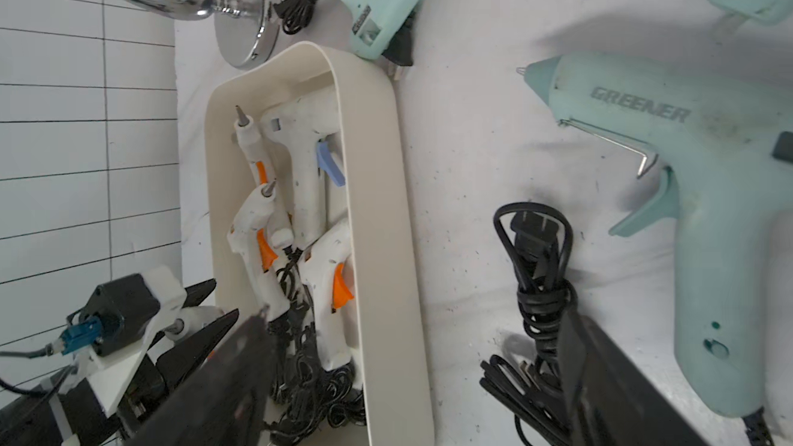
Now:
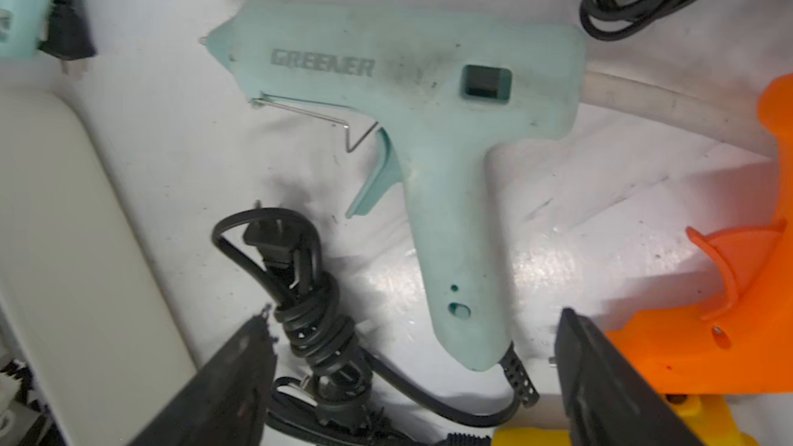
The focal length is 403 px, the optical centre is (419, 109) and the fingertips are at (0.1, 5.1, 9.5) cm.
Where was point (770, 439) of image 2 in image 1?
out of view
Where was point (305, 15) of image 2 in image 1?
[625, 67]
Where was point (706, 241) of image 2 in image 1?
out of view
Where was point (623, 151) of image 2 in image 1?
out of view
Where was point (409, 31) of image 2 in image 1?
[726, 94]
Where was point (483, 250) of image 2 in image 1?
[755, 301]
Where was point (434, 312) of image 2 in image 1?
[683, 343]
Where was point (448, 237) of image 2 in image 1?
[721, 277]
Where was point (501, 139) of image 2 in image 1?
out of view
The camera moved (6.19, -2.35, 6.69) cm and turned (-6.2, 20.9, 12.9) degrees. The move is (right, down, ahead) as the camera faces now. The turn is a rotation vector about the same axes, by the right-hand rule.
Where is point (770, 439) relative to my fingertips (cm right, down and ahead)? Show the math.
Same point in image 1: out of view, so can't triangulate
Depth by eye ≈ 16.7 cm
Right of the camera ≈ 14.6 cm
Down from the camera ≈ 12.8 cm
From the fingertips = (right, down, depth) - fingertips = (14.6, 12.8, 16.7) - (0.1, 5.1, 9.5) = (14.5, 7.7, 7.2) cm
Would closing now pinch that exact spot? no
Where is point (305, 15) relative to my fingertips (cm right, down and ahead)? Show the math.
Same point in image 1: (625, 67)
Lens distortion: small
Without the rotation = (625, 67) rotated by (6.2, -20.9, -12.9) degrees = (448, 3)
Parallax in x = 448 - 305 = 143 px
Pixels from centre = 448 - 419 = 29 px
Depth = (focal length × move right - pixels from centre × move ahead) / parallax = (403 × 6.19 - 29 × 6.69) / 143 = (2494.57 - 194.01) / 143 = 2300.56 / 143 = 16.1 cm
Right of the camera ≈ -4.5 cm
Down from the camera ≈ -3.5 cm
From the fingertips = (right, down, depth) - fingertips = (-4.5, -3.5, 16.1) - (0.1, 5.1, 9.5) = (-4.6, -8.6, 6.6) cm
Would closing now pinch that exact spot? no
